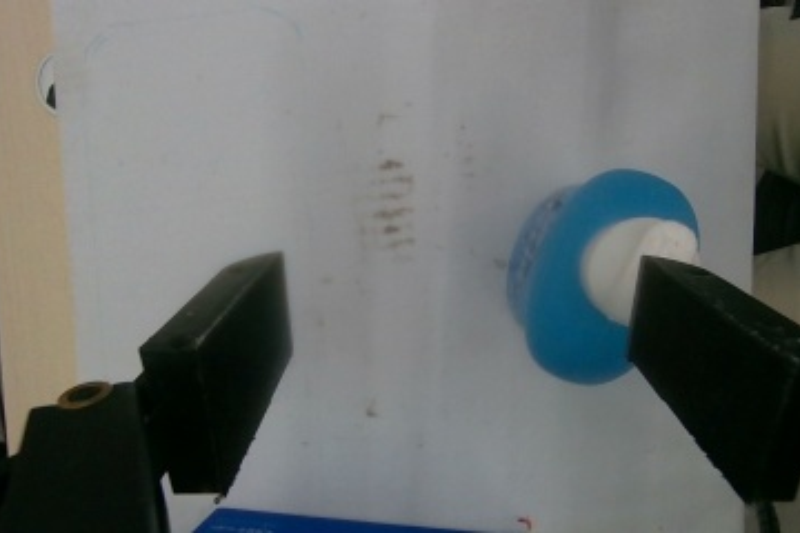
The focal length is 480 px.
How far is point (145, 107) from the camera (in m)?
0.365
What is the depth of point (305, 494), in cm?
37.0
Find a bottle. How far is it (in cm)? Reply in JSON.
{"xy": [594, 289], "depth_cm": 15.2}
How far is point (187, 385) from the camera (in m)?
0.071
